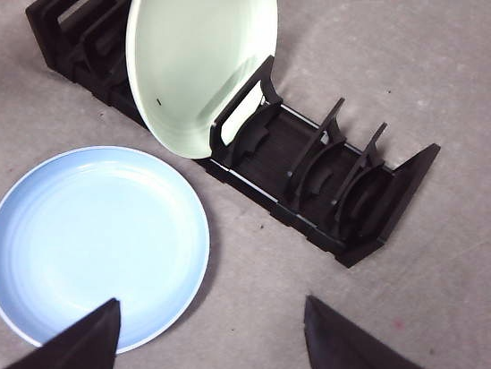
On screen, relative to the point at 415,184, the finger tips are lower.
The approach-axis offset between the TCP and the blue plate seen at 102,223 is 26 cm.
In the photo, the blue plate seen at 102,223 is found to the left of the gripper.
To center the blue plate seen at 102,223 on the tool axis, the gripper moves 11 cm to the left and 8 cm down.
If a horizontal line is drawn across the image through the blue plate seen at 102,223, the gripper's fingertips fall below it.
